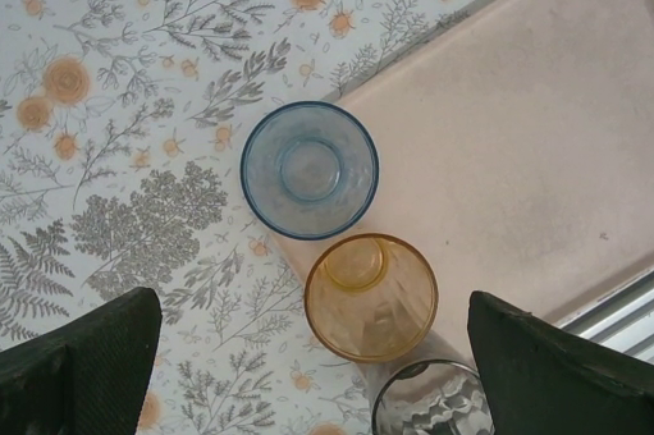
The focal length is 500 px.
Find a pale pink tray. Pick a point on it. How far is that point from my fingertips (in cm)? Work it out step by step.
Where the fingertips would meet: pixel (311, 299), depth ≈ 14.9 cm
Pale pink tray: pixel (547, 136), depth ≈ 43.4 cm
Ahead = object depth − fingertip depth = 43.4 − 14.9 = 28.5 cm
Right of the fingertips ≈ 20.7 cm
Down from the fingertips ≈ -10.6 cm
Straight-line distance = √(ahead² + right² + down²) = √(28.5² + 20.7² + (-10.6)²) = 36.8 cm
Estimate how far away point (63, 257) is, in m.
0.454
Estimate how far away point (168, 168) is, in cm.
44.3
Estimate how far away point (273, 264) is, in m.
0.455
